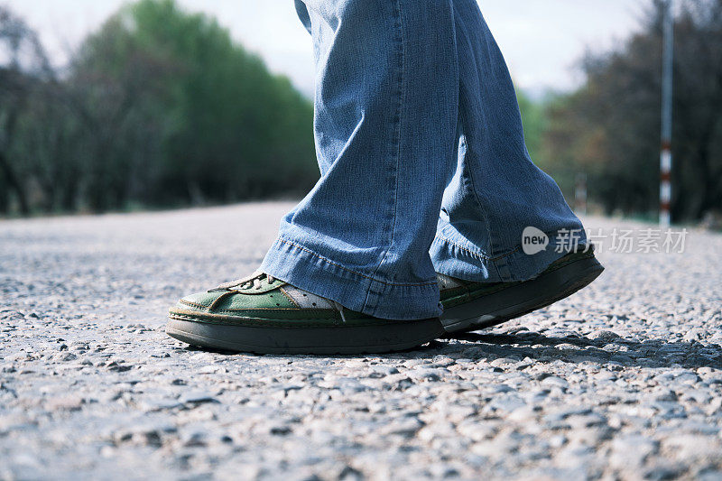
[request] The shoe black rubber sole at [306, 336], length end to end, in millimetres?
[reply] I'd put the shoe black rubber sole at [306, 336] at 288 mm.
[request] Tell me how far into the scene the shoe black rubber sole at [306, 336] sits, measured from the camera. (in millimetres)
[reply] The shoe black rubber sole at [306, 336] sits about 1123 mm away.
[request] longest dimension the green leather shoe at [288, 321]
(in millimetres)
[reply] Probably 286 mm.
